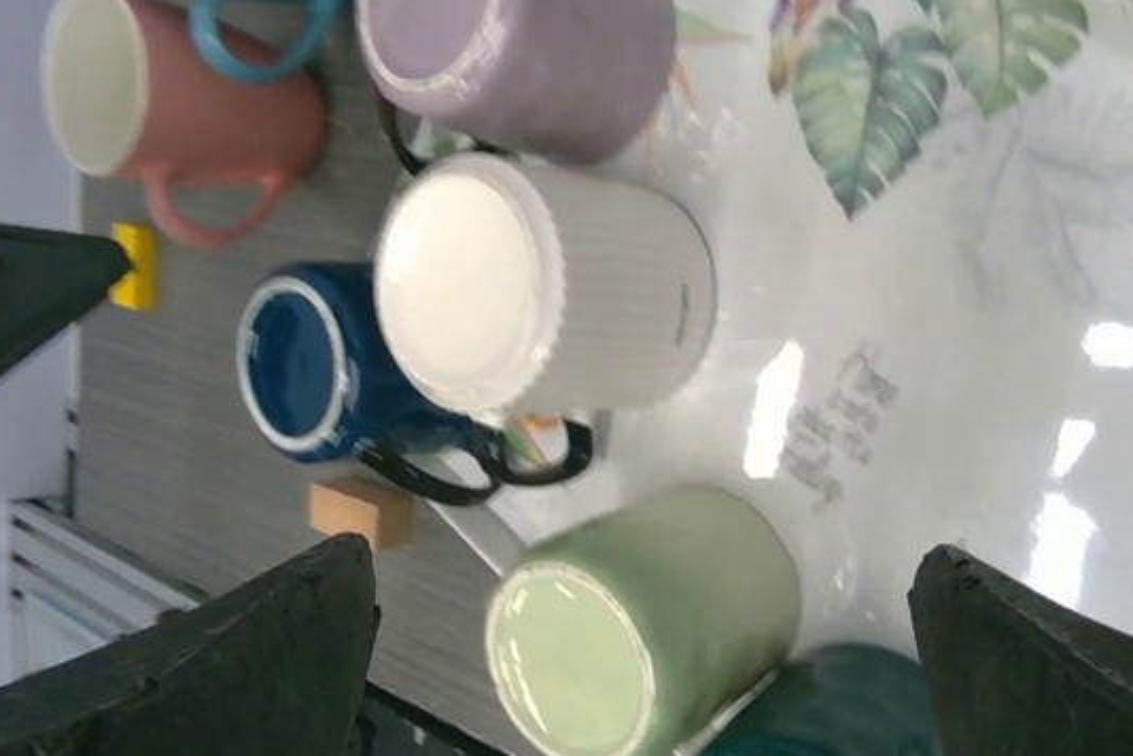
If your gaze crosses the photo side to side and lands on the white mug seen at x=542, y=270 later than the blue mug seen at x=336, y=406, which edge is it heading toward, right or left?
right
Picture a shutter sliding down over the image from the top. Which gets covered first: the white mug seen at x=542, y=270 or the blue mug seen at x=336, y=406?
the white mug
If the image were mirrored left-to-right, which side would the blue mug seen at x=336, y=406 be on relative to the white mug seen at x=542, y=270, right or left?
right
